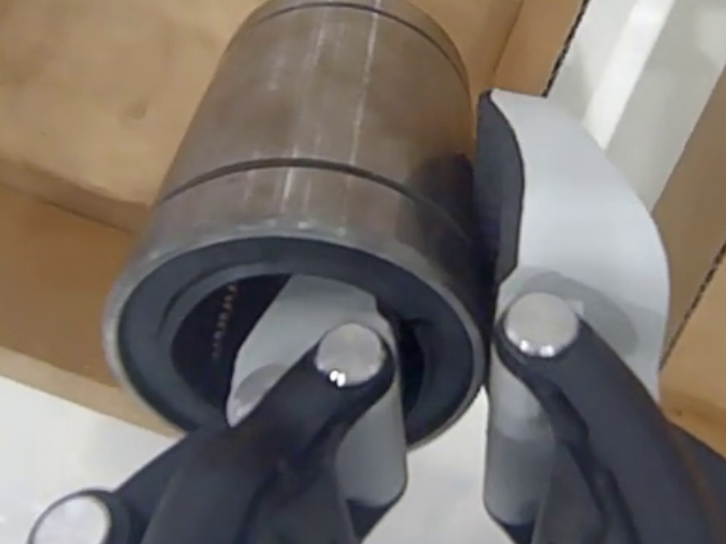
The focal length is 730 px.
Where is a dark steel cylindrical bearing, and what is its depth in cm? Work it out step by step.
Pixel: (324, 155)
Endpoints: (159, 198), (475, 219)
Size in pixels = sqrt((475 - 159)^2 + (219 - 198)^2) = 317 px
Actual size: about 4.6 cm
Distance from the camera = focal length * actual size / size in pixels = 730 * 4.6 / 317 = 10.6 cm
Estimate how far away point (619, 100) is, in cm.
19.7
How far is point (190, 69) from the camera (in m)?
0.200
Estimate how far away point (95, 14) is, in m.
0.197
